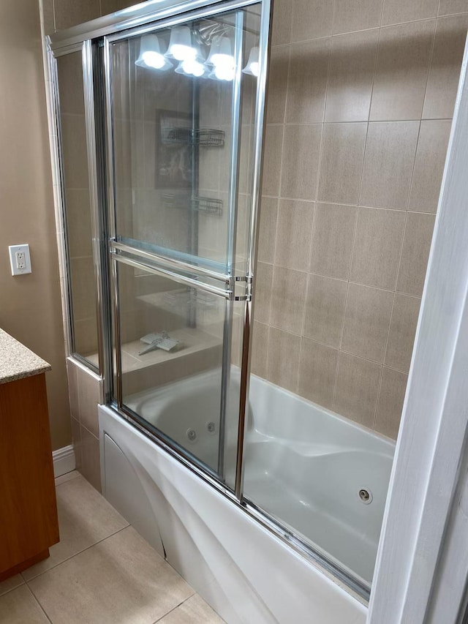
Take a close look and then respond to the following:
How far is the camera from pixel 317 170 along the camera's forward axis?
1.85 m

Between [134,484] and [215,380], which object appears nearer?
[215,380]

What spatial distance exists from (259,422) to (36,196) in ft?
4.70

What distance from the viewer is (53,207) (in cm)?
204

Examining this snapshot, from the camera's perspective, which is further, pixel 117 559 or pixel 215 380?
pixel 117 559

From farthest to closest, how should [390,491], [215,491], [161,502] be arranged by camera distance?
[161,502], [215,491], [390,491]

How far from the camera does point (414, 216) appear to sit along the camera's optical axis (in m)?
1.60

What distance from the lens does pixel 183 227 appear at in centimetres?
159

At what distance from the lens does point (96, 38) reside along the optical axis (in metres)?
1.66

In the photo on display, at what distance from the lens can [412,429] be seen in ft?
1.54

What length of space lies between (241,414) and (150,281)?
2.11 ft

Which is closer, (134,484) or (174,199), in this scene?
(174,199)

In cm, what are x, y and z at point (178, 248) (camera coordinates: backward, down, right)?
(-161, -22, -19)

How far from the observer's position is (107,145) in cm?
175

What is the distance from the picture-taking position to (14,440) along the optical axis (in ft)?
5.33

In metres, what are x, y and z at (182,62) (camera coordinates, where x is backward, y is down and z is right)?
(-1.45, -0.78, -0.16)

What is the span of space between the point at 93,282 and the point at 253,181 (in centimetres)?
108

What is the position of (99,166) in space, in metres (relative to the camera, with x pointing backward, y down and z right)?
(-1.79, -0.56, -0.52)

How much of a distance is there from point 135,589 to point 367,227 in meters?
1.63

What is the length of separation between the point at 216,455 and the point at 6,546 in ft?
2.79

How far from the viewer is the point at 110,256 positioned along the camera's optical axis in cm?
188

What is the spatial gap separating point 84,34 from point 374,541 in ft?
7.07

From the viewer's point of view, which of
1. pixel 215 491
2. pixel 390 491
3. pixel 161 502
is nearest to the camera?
pixel 390 491
